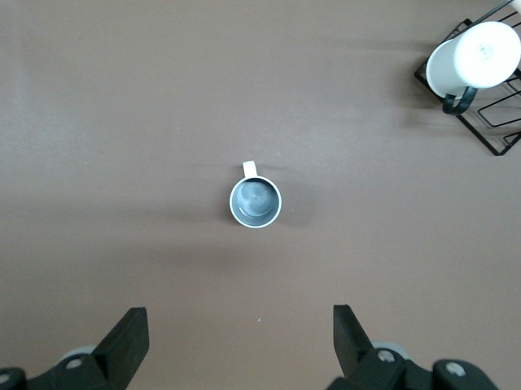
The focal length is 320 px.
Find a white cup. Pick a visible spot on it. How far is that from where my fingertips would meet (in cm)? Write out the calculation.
Where the fingertips would meet: at (241, 310), depth ≈ 16.4 cm
White cup: at (475, 55), depth ≈ 42.5 cm
Ahead = object depth - fingertip depth = 42.5 - 16.4 = 26.1 cm
Right of the fingertips ≈ 30.2 cm
Down from the fingertips ≈ -25.2 cm
Distance = √(ahead² + right² + down²) = √(26.1² + 30.2² + (-25.2)²) = 47.2 cm
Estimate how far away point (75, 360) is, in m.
0.10
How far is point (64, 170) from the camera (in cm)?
58.7
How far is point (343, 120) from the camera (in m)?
0.58
